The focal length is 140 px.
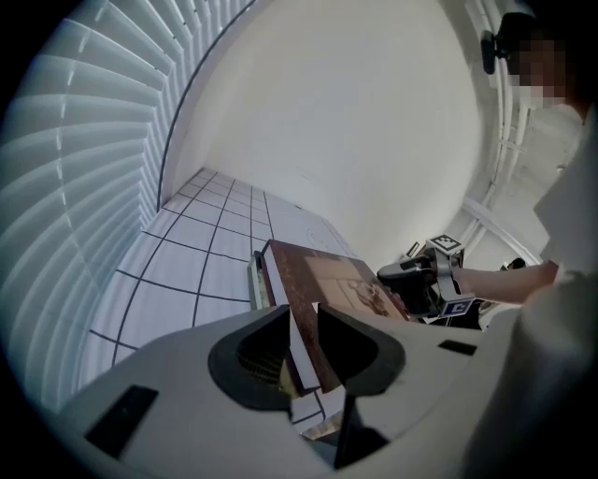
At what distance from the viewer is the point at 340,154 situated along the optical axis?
1.789 feet

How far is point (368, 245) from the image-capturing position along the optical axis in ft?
3.374

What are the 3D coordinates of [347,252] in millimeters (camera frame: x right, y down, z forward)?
(174, 57, 514)

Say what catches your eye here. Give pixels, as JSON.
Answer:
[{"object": "book", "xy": [321, 282]}]

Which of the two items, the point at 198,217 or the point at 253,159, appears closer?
the point at 198,217

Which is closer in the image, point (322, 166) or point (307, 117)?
point (307, 117)

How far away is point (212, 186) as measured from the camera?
0.336 metres

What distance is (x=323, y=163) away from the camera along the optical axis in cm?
54.9

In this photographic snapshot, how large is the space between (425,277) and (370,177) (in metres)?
0.607

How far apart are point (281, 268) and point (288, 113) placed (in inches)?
20.78

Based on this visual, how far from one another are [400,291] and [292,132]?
1.887 feet

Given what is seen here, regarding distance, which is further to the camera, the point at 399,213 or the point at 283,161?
the point at 399,213

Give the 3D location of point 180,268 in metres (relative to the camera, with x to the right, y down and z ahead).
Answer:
(-0.147, 0.038, 0.141)

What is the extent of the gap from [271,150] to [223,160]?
0.174 meters

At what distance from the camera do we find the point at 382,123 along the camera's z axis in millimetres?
496

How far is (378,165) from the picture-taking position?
0.629 meters

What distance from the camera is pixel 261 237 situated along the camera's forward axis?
28.8cm

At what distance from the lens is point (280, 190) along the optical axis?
1.850 feet
